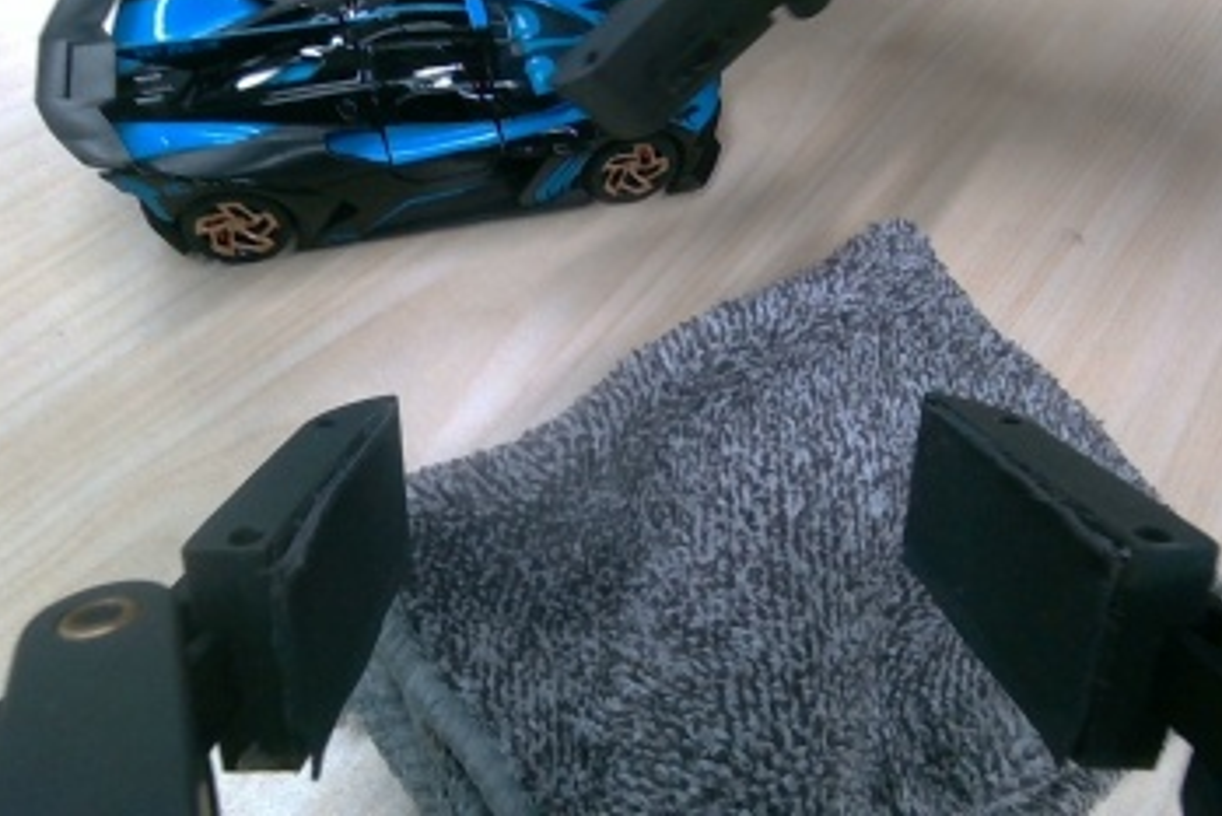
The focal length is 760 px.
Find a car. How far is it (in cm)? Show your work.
Location: (369, 96)
Endpoints: (47, 119), (716, 119)
Size in pixels = 716 - 47 = 669 px
Physical size ~ 14.1 cm
Depth = focal length * physical size / size in pixels = 760 * 14.1 / 669 = 16.0 cm
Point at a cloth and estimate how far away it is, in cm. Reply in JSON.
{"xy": [719, 555], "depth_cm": 11.9}
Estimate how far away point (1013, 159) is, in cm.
21.0
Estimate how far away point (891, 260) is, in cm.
15.8
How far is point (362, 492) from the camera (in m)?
0.08
